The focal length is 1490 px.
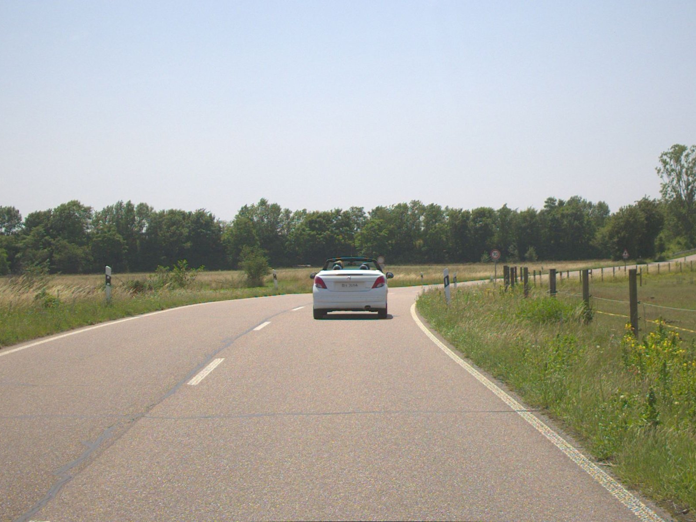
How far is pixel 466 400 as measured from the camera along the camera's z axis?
14718 millimetres

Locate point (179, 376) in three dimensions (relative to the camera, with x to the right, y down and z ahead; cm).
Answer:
(-198, 135, 1748)

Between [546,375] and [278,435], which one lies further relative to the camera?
[546,375]

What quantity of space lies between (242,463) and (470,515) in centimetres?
245

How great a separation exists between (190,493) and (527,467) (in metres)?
2.47

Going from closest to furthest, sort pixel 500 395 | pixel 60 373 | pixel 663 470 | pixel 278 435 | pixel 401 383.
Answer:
pixel 663 470 → pixel 278 435 → pixel 500 395 → pixel 401 383 → pixel 60 373

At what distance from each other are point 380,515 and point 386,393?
708cm

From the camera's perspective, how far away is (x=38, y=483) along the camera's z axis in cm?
958

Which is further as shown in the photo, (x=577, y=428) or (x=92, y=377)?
(x=92, y=377)

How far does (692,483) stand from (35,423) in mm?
6316

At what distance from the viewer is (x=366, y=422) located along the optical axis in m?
12.8

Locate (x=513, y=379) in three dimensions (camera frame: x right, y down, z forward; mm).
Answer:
(1857, 1319, 16697)

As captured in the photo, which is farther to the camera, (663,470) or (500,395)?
(500,395)

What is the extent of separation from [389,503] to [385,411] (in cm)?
502

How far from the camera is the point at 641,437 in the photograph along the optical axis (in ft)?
34.8

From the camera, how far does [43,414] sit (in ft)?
44.6

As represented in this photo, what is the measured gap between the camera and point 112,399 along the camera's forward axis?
1474cm

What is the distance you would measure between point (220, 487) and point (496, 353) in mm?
10103

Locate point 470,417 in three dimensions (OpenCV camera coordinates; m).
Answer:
(1.09, 1.39, 13.34)

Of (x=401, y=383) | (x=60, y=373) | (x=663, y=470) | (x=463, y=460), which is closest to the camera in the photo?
(x=663, y=470)

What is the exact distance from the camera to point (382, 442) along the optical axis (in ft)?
37.9

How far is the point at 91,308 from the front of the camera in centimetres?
3375

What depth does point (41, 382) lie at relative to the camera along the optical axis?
16758 mm
